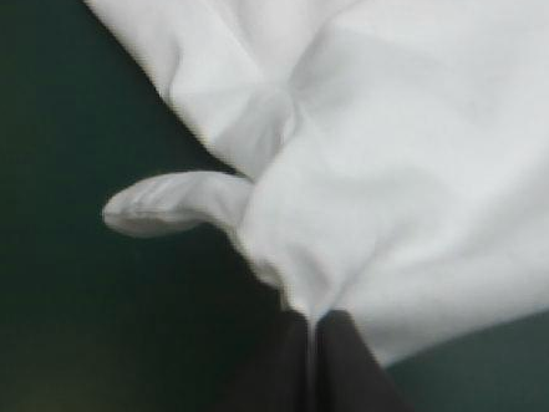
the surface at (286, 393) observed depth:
0.09 m.
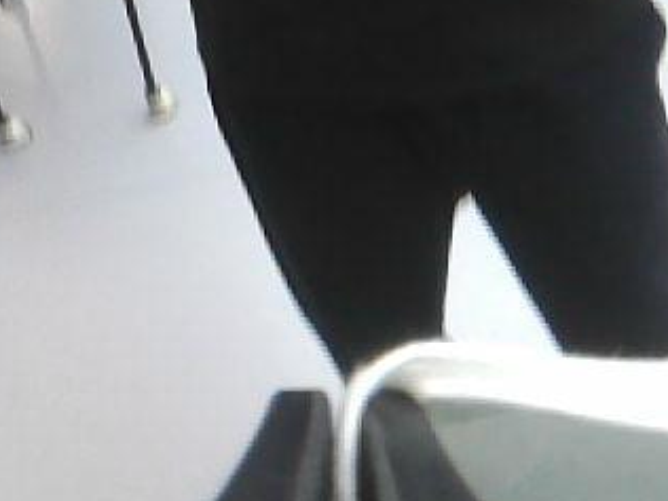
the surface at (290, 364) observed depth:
1.93 m.
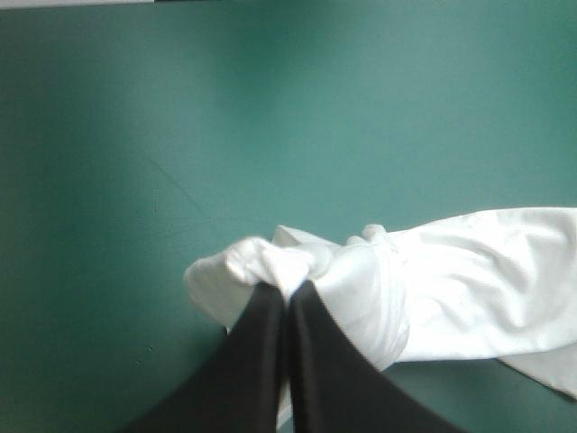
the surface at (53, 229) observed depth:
0.42 m.
